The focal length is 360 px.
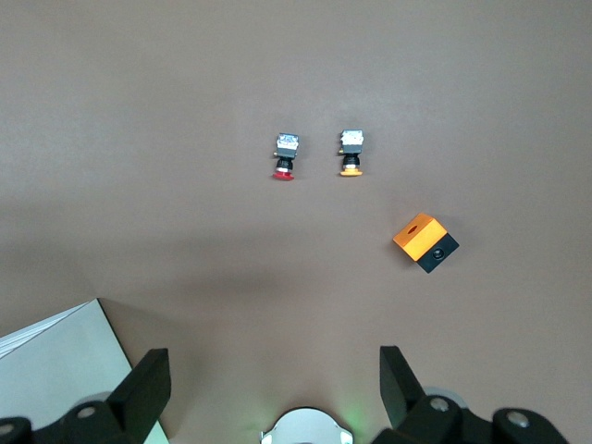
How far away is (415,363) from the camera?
2.318ft

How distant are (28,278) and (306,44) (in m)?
0.691

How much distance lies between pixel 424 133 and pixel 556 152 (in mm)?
239

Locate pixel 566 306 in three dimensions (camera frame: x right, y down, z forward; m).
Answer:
(0.514, 0.159, 0.678)

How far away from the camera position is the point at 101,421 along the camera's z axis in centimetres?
10.0

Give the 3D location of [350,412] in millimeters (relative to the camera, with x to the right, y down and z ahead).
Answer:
(106, 386, 728)

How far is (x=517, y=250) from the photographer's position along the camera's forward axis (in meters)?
0.663

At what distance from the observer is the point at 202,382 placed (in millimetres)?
726

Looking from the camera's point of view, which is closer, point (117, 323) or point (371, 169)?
point (371, 169)

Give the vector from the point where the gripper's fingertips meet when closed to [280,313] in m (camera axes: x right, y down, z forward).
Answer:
(-0.023, 0.115, 0.533)

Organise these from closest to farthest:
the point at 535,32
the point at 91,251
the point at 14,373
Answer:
the point at 14,373, the point at 535,32, the point at 91,251

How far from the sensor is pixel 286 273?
68.3 cm

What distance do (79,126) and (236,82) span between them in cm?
30.0

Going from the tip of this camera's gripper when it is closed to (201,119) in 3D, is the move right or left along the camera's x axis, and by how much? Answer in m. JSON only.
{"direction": "left", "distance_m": 0.163}

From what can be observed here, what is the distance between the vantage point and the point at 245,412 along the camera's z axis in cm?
73.5

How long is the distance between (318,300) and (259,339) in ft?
0.467

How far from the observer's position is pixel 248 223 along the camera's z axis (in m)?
0.669

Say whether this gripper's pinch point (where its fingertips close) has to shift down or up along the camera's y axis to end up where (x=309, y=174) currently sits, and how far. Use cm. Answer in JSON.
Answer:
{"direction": "up", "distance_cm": 14.9}

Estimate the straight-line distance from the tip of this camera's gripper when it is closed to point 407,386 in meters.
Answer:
0.067

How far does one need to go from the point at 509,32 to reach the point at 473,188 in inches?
10.47

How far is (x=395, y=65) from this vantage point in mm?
614

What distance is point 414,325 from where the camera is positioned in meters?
0.693

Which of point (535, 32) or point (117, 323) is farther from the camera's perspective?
point (117, 323)

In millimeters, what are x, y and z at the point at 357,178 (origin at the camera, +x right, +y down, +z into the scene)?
(108, -81, 649)

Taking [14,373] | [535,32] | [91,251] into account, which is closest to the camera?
[14,373]

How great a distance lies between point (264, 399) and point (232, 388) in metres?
0.068

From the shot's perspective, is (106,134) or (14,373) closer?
(14,373)
